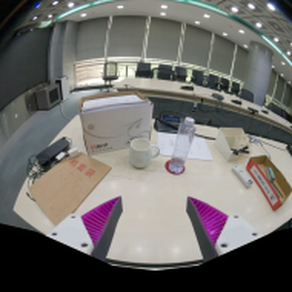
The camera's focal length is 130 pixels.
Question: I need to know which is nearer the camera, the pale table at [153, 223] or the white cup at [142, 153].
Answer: The pale table

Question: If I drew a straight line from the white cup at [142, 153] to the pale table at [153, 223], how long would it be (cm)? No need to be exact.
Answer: Approximately 26 centimetres

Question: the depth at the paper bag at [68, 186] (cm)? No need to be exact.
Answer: Approximately 44 centimetres

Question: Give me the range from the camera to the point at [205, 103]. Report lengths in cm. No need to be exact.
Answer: Approximately 179 centimetres

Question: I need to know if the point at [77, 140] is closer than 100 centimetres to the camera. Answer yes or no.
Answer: Yes

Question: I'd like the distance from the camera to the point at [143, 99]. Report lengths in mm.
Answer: Approximately 662 millimetres

